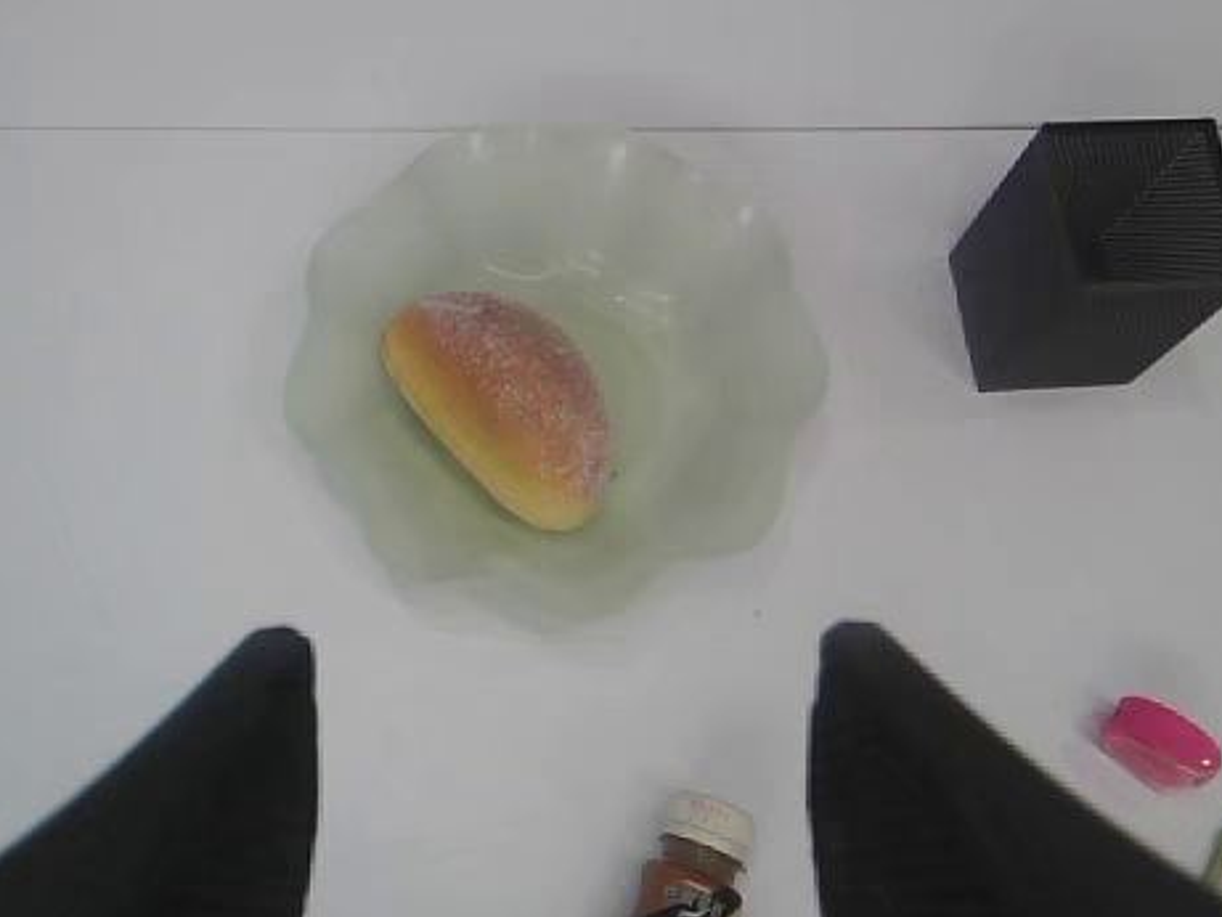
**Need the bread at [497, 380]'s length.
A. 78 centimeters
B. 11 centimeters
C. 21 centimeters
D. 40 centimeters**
B

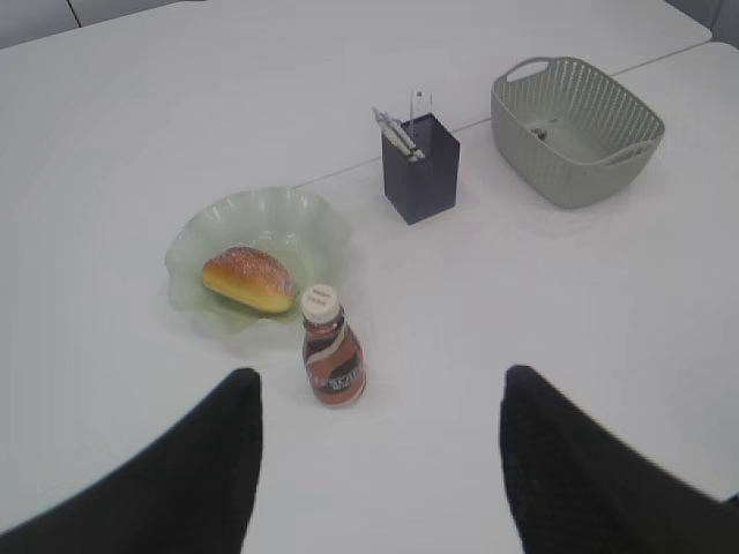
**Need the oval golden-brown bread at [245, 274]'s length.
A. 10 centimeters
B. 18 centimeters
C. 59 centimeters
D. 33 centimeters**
A

